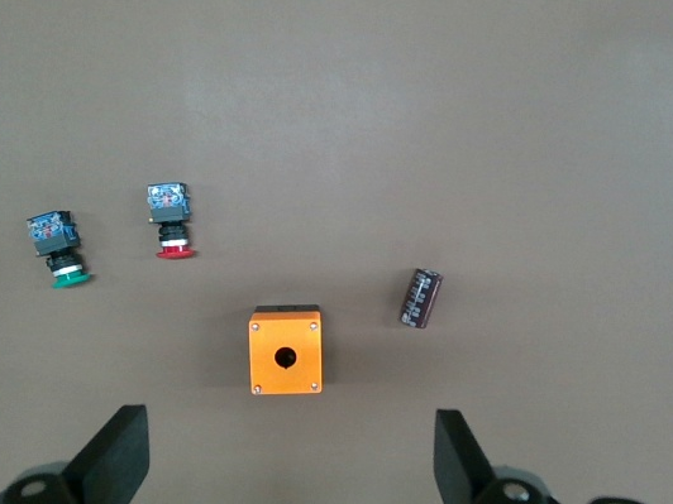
<question>distance left right from fingers to the orange box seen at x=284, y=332, in m?</question>
<answer>0.03 left</answer>
<question>Would moving the gripper 0.68 m in its pointing direction leave it still before the orange box? Answer yes or no.</question>
<answer>no</answer>
